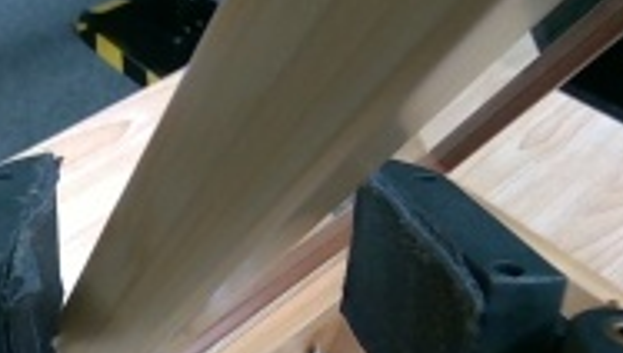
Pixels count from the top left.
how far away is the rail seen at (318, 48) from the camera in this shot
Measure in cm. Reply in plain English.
The camera is separated from the rail seen at (318, 48) by 6.3 cm.
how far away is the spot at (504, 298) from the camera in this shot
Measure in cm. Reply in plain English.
The camera is separated from the spot at (504, 298) by 8.1 cm.
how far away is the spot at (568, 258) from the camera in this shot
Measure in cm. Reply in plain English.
The camera is separated from the spot at (568, 258) by 31.0 cm.
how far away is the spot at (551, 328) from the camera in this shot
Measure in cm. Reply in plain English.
The camera is separated from the spot at (551, 328) by 8.4 cm.
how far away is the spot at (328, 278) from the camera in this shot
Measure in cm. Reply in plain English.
The camera is separated from the spot at (328, 278) by 27.6 cm.
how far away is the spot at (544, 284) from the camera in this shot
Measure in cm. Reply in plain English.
The camera is separated from the spot at (544, 284) by 8.2 cm.
